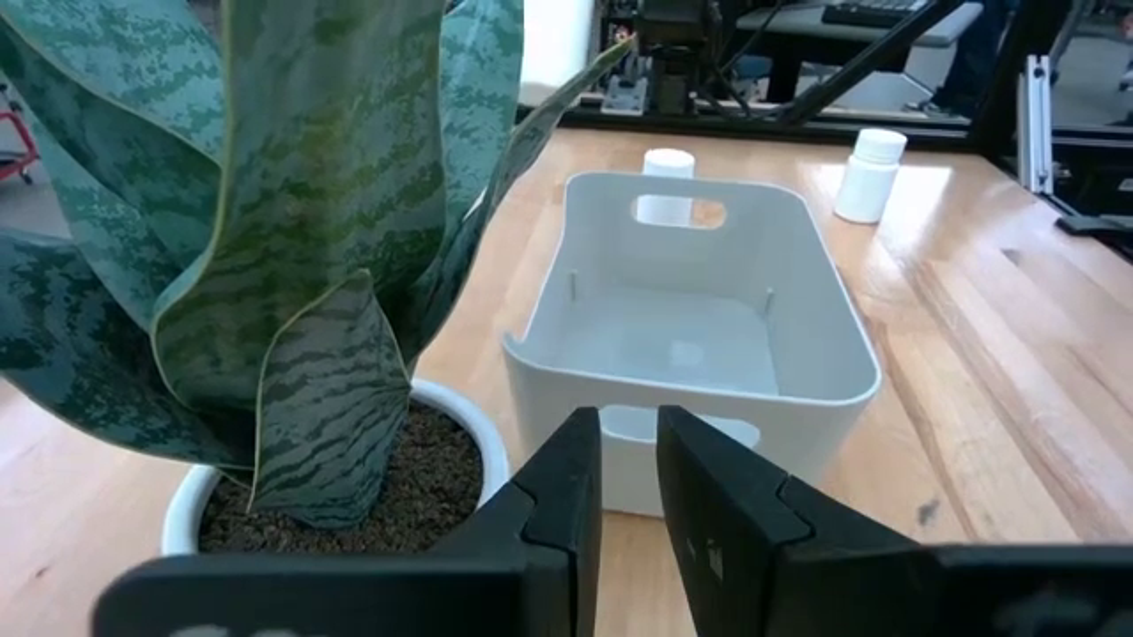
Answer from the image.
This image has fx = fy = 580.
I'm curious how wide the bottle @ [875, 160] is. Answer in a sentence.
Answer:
The physical width of the bottle @ [875, 160] comes out to 3.7 cm.
